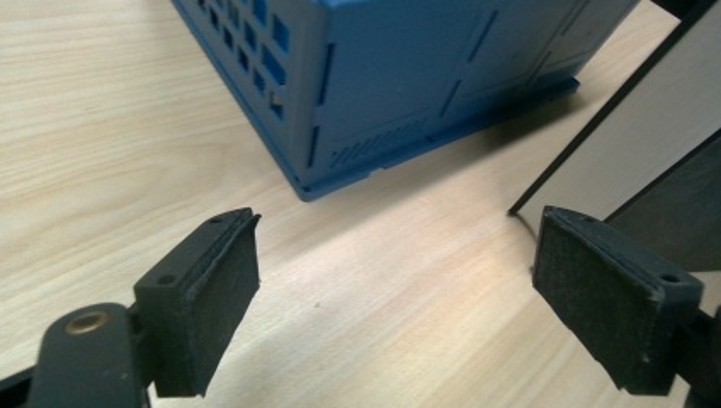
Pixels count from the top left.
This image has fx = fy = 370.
**what depth is point [361, 323] at
Tell me briefly.**
Close to 153 mm.

**What distance separates point [172, 96] from point [626, 245]? Tell me briefly.**
Roughly 209 mm.

**What's the depth of point [164, 67] in this frame? Tell me briefly.**
Depth: 207 mm.

**Please tell me the depth of point [466, 63] as seen from the camera. Tell me briefly.**
173 mm, roughly.

